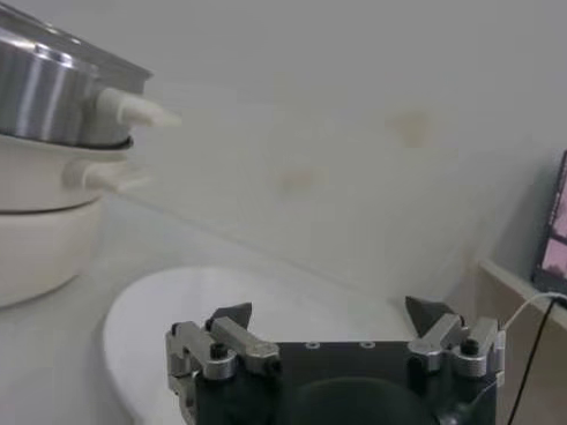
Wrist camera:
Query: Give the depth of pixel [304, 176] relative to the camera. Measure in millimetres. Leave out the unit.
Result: 682
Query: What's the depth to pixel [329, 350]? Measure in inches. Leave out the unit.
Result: 6.3
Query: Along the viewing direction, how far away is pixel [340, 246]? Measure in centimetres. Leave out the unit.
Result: 71.5
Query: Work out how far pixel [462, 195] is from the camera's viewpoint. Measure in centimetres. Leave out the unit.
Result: 70.1
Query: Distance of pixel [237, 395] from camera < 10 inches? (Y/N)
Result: Y
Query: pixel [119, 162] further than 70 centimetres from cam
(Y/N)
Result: N
